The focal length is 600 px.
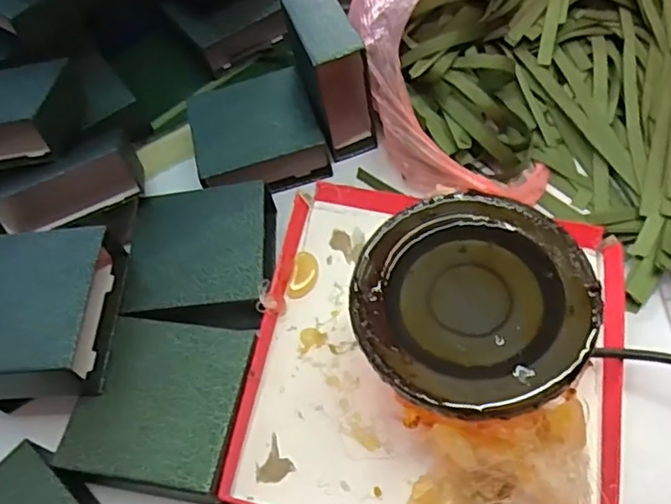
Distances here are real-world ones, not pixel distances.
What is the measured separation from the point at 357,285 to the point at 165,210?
0.583 ft

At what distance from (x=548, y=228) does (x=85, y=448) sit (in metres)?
0.269

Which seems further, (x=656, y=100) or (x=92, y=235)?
(x=656, y=100)

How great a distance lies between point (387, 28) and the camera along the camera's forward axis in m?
0.427

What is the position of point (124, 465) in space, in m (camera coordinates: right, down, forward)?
(-0.110, 0.111, 0.311)

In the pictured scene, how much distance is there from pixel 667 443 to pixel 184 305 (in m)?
0.282

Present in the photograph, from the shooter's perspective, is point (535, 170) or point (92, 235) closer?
point (92, 235)

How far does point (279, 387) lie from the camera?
348 mm

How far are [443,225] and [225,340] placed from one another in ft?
0.457

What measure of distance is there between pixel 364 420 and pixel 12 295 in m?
0.210

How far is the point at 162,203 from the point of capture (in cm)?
41.4

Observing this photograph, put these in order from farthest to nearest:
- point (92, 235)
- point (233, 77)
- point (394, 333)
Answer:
1. point (233, 77)
2. point (92, 235)
3. point (394, 333)

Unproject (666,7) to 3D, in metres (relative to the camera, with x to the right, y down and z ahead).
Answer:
(0.249, -0.184, 0.449)

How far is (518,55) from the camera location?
17.70 inches

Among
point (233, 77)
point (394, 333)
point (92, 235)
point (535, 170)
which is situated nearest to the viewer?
point (394, 333)

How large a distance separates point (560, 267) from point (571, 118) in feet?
0.594

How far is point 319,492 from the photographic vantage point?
31.9 centimetres

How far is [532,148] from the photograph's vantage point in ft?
1.395

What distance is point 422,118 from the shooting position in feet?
1.379

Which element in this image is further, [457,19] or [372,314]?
[457,19]

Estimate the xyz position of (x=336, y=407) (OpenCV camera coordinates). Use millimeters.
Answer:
(1, 90, 343)

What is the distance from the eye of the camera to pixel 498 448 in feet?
0.887

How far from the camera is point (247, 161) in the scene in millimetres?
419
